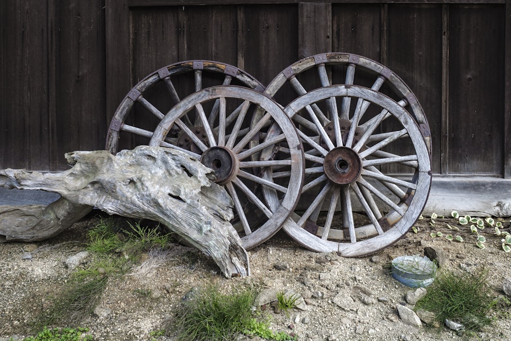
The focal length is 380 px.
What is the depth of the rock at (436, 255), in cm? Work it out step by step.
Edges: (424, 247), (444, 264)
Real span ≈ 19.0 cm
Apparent span = √((444 - 424)² + (264 - 247)²) = 26 px
Distance from the camera = focal length × real span / apparent span = 380 × 19.0 / 26 = 277.7 cm
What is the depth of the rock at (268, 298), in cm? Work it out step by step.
Edges: (255, 299), (278, 291)
Real span ≈ 14.6 cm
Apparent span = √((278 - 255)² + (299 - 291)²) = 24 px
Distance from the camera = focal length × real span / apparent span = 380 × 14.6 / 24 = 231.2 cm
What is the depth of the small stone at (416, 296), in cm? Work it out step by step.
Edges: (407, 303), (423, 287)
Real span ≈ 14.1 cm
Apparent span = √((423 - 407)² + (303 - 287)²) = 23 px
Distance from the camera = focal length × real span / apparent span = 380 × 14.1 / 23 = 233.0 cm
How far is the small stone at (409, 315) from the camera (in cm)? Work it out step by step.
Edges: (396, 309), (422, 324)
Real span ≈ 17.0 cm
Apparent span = √((422 - 396)² + (324 - 309)²) = 30 px
Distance from the camera = focal length × real span / apparent span = 380 × 17.0 / 30 = 215.3 cm
